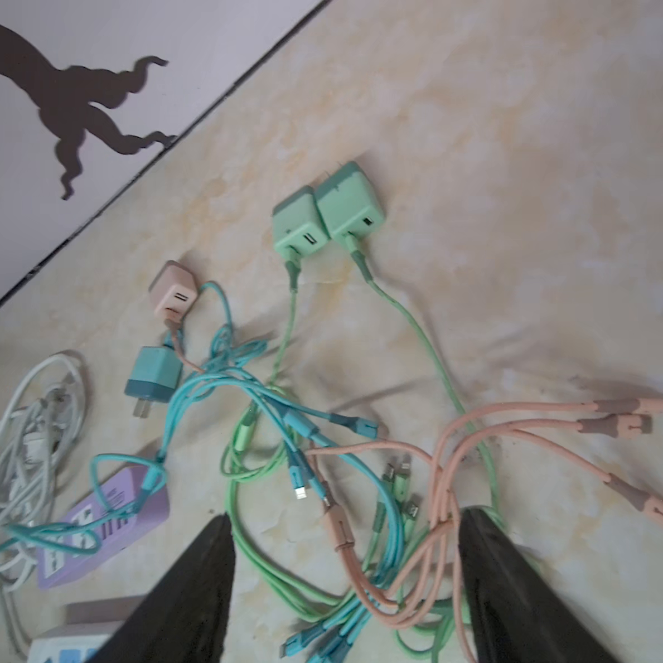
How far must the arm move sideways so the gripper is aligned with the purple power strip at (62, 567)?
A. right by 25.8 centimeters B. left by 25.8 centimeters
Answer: B
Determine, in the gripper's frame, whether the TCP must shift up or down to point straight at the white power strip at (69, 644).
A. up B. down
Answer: B
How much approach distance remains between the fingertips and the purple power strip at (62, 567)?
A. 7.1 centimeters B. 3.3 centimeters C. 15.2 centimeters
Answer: C
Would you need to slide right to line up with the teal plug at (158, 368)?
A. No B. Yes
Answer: A
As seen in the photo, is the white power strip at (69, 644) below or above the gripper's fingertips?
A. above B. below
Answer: B
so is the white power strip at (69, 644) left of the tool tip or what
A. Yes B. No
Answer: A
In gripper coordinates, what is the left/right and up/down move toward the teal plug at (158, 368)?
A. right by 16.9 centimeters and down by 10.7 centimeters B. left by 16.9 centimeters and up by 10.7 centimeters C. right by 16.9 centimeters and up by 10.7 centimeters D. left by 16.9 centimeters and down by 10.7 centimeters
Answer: D
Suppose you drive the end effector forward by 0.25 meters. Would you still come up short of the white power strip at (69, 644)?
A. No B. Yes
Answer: A
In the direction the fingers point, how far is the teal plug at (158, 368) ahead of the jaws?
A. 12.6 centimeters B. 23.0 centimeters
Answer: B
